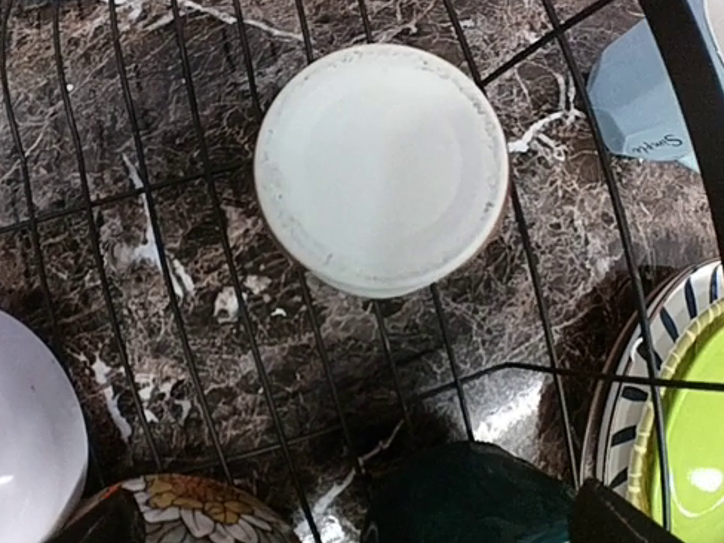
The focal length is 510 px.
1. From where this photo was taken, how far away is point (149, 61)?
214 millimeters.
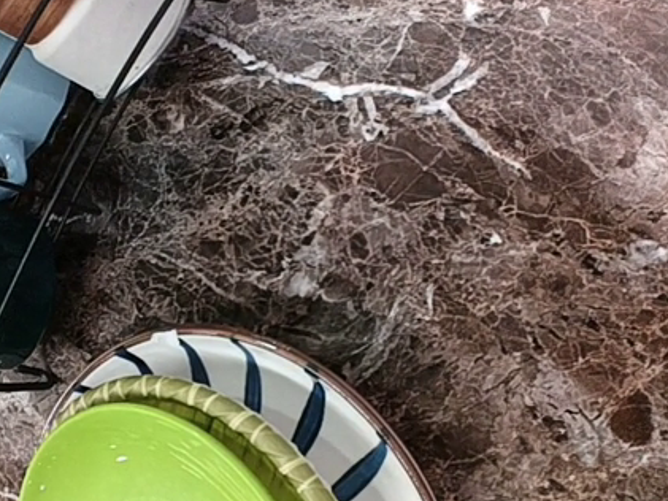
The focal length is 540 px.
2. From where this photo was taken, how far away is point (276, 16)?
251 millimeters.
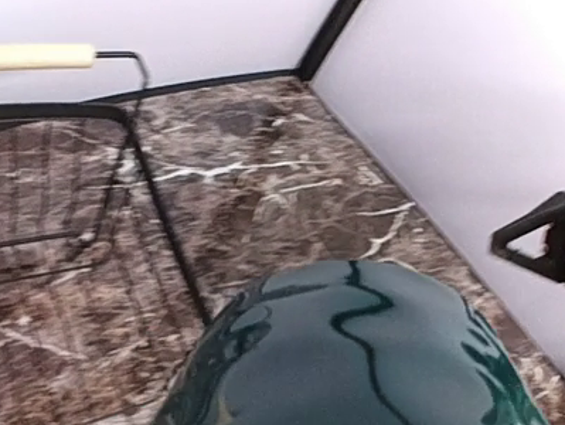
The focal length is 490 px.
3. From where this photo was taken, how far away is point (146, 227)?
488 millimeters.
